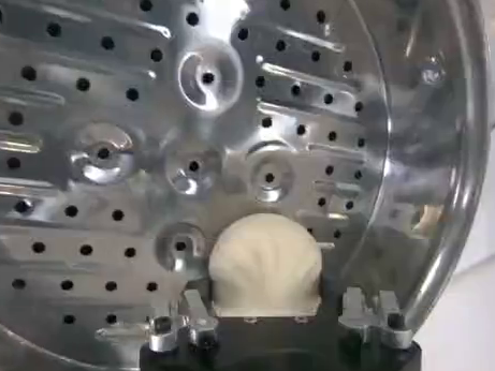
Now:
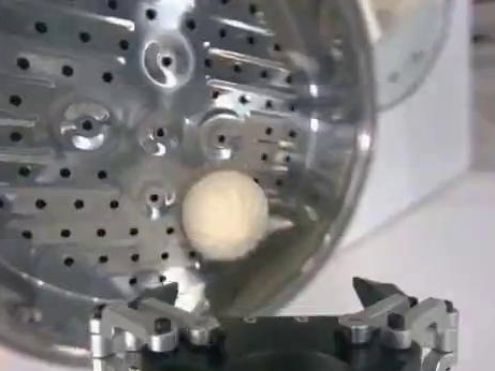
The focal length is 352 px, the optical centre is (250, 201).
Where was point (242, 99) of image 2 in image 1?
[299, 129]
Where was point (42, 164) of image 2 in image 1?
[44, 199]
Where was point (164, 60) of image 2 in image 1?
[205, 77]
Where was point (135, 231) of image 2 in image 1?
[154, 286]
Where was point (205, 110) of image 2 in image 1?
[253, 141]
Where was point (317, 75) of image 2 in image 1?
[393, 103]
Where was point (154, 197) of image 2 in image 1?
[180, 246]
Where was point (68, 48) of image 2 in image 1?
[85, 57]
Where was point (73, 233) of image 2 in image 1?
[76, 285]
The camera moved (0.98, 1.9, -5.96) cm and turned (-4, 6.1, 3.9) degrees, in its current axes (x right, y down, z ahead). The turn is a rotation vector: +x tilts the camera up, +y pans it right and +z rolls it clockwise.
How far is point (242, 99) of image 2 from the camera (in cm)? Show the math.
Match in image 1: (299, 129)
Lens distortion: small
Corrected for the turn = (299, 129) rotated by (4, -6.1, -3.9) degrees = (256, 102)
Shift in x = 256 - 242 = 14 px
Pixels from centre = 256 - 250 = 6 px
Depth = (focal length × move right - pixels from centre × move ahead) / shift = (352 × 0.98 - 6 × (-5.96)) / 14 = (344.96 - (-35.76)) / 14 = 380.72 / 14 = 27.2 cm
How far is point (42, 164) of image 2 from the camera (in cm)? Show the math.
Match in image 1: (44, 199)
Lens distortion: small
Corrected for the turn = (44, 199) rotated by (4, -6.1, -3.9) degrees = (-11, 190)
Shift in x = -11 - 42 = -53 px
Pixels from centre = -11 - 250 = -261 px
Depth = (focal length × move right - pixels from centre × move ahead) / shift = (352 × 0.98 - (-261) × (-5.96)) / (-53) = (344.96 - 1555.56) / (-53) = -1210.6 / (-53) = 22.8 cm
